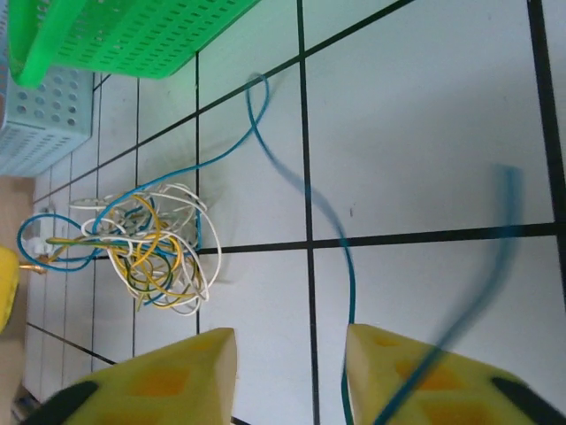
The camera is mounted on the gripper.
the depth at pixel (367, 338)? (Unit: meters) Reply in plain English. The distance from the camera to pixel (367, 338) is 0.08 m.
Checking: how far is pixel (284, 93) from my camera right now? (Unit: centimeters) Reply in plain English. Pixel (284, 93) sits 19 cm from the camera.
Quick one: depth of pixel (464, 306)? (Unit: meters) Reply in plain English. Along the camera's viewing axis, pixel (464, 306) is 0.12 m out.
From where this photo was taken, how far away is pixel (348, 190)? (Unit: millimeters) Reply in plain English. The estimated depth of pixel (348, 190) from the camera is 160 mm.
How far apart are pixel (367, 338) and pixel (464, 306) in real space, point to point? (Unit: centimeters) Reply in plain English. Between pixel (367, 338) and pixel (464, 306), the distance is 6 cm.
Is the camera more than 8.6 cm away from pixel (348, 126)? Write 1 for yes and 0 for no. 1
